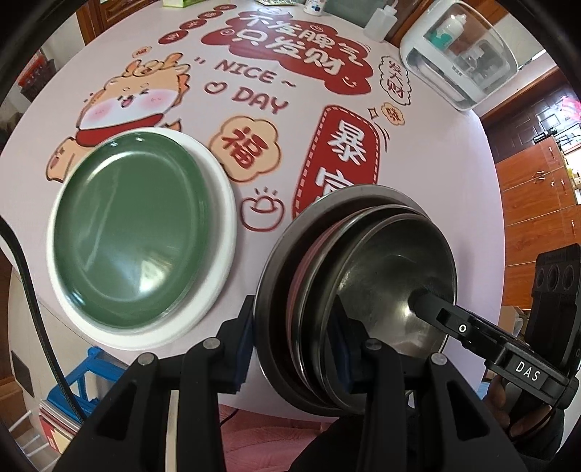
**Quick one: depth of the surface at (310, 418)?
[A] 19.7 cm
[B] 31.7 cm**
A

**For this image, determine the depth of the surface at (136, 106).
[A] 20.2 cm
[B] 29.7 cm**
A

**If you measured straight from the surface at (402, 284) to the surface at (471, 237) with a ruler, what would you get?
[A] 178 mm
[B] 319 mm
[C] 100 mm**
B

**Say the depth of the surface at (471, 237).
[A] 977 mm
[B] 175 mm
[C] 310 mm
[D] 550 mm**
C

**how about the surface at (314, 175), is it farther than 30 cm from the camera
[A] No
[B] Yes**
A

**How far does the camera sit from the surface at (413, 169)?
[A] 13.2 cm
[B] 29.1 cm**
B

